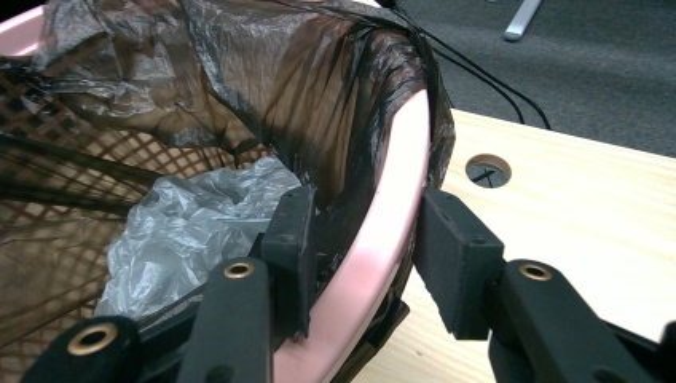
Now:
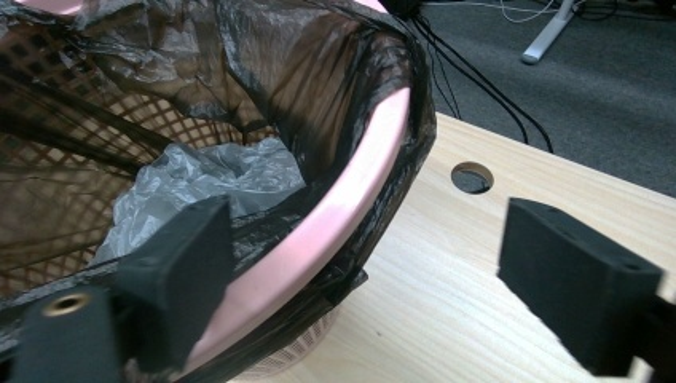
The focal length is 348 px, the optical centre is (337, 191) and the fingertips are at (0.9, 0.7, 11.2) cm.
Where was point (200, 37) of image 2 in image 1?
[174, 60]
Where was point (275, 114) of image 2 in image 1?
[269, 133]
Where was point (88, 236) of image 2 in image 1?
[84, 291]
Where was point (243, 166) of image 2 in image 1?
[240, 192]
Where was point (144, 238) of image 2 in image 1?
[146, 287]
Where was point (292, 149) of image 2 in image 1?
[294, 168]
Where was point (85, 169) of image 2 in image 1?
[69, 221]
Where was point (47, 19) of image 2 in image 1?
[1, 64]
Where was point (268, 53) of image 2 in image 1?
[254, 69]
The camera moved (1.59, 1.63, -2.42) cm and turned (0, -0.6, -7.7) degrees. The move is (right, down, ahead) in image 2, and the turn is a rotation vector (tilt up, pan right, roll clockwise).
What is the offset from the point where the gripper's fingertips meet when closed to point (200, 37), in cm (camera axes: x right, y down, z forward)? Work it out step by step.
Match in image 1: (174, 60)
Lens distortion: small
With the camera's turn undone = (174, 60) rotated by (0, 0.6, 7.7) degrees = (197, 40)
Parallax in x = 197 - 200 = -3 px, too small to triangulate
Depth ≈ 23.4 cm
Right of the camera = (x - centre x) · depth / focal length = (200 - 337) · 23.4 / 348 = -9.2 cm
Down from the camera = (y - centre y) · depth / focal length = (37 - 191) · 23.4 / 348 = -10.4 cm
From the fingertips = (right, down, depth) - fingertips = (-9.2, -10.4, 23.4) - (0.9, 0.7, 11.2) = (-10.1, -11.1, 12.2) cm
If I closed now, would that point be between the fingertips? no
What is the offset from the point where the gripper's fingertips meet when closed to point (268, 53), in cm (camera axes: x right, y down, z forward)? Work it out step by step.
Match in image 1: (254, 69)
Lens distortion: small
With the camera's turn undone = (254, 69) rotated by (0, 0.6, 7.7) degrees = (275, 60)
Parallax in x = 275 - 268 = 7 px, too small to triangulate
Depth ≈ 18.7 cm
Right of the camera = (x - centre x) · depth / focal length = (268 - 337) · 18.7 / 348 = -3.7 cm
Down from the camera = (y - centre y) · depth / focal length = (53 - 191) · 18.7 / 348 = -7.4 cm
From the fingertips = (right, down, depth) - fingertips = (-3.7, -7.4, 18.7) - (0.9, 0.7, 11.2) = (-4.6, -8.1, 7.5) cm
If I closed now, would that point be between the fingertips? no
